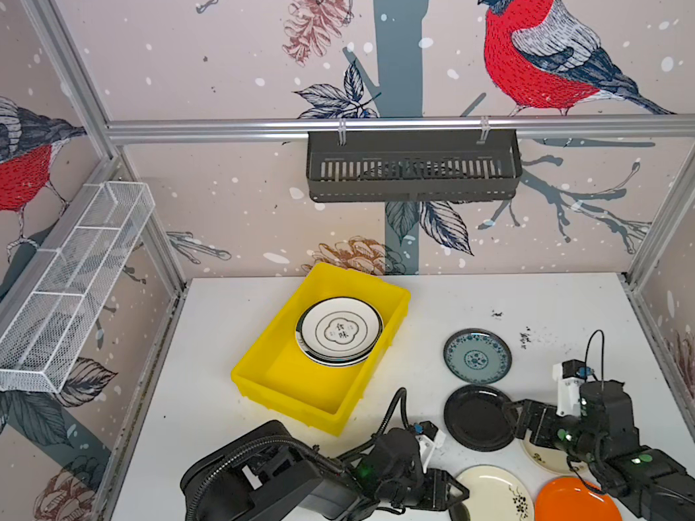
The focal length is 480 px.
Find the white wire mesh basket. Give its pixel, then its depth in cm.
(104, 227), 91.1 cm
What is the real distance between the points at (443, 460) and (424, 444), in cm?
10.3
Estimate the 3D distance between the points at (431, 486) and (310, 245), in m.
0.694
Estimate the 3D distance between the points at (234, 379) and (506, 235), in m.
0.736
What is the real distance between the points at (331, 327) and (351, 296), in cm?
10.8
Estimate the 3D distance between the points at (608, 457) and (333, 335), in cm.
62.6
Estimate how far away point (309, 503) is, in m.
0.522
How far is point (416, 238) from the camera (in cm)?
121.5
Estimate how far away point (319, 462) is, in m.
0.584
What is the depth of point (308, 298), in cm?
113.5
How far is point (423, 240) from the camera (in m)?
1.219
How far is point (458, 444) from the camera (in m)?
0.940
